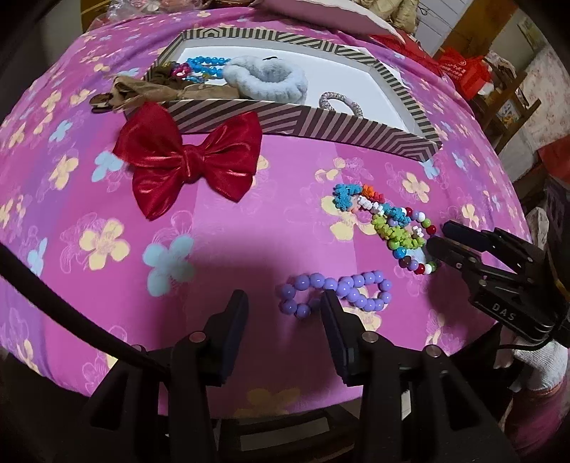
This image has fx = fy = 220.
Question: What's the spatial distance between the surface at x=129, y=301 and the pale blue fluffy scrunchie seen at x=267, y=78?
1. 21.4 centimetres
2. 8.1 centimetres
3. 13.2 centimetres
4. 34.9 centimetres
Answer: 1.

Question: Figure out whether the red bow seen at x=189, y=164 or the pale blue fluffy scrunchie seen at x=267, y=78 is nearer the camera.
1. the red bow
2. the pale blue fluffy scrunchie
Answer: 1.

Question: Which one is more distant from the lens: the striped box seen at x=303, y=121 or the brown bow seen at x=143, y=93?
1. the brown bow
2. the striped box
Answer: 2.

Question: depth check: the surface at x=129, y=301 vs the surface at x=395, y=247, which is farther
1. the surface at x=395, y=247
2. the surface at x=129, y=301
Answer: 1.

Question: how far away is the surface at x=390, y=291 from the camera in this shot
1. 30.8 centimetres
2. 15.5 centimetres
Answer: 2.

Question: Find the distance between the surface at x=459, y=178 and the camera.
1. 25.1 centimetres
2. 8.9 centimetres
3. 15.0 centimetres
Answer: 1.

